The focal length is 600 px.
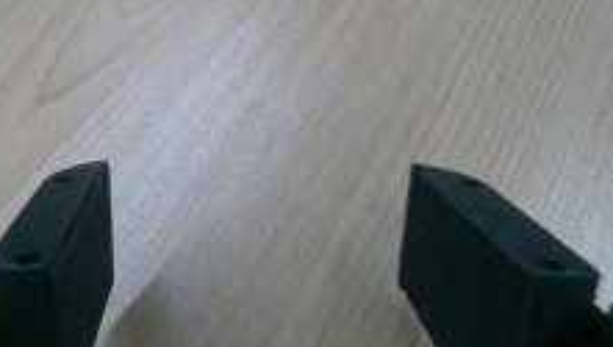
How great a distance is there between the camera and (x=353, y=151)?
0.433 ft

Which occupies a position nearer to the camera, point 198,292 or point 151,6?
point 198,292

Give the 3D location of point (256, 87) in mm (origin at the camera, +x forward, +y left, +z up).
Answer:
(138, 12, 20)

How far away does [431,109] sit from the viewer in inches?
5.48

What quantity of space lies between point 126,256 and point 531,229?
72mm

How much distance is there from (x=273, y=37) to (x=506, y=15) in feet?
0.185

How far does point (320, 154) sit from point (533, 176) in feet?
0.142

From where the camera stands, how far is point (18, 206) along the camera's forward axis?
0.118 metres

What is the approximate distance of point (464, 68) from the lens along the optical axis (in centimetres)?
14.6

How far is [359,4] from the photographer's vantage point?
154 millimetres

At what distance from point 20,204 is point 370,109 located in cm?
7.8

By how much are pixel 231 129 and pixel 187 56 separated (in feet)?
0.078

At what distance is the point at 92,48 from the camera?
0.140 meters

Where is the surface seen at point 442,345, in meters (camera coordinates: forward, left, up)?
(0.099, -0.021, -0.027)

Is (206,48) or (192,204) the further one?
(206,48)

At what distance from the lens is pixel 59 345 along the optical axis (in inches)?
2.62

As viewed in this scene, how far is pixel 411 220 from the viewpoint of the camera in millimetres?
98

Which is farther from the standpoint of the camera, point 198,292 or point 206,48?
point 206,48

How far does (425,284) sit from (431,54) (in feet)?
0.229

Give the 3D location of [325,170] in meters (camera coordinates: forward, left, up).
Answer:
(0.129, -0.004, 0.001)

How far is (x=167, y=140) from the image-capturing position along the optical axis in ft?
0.423
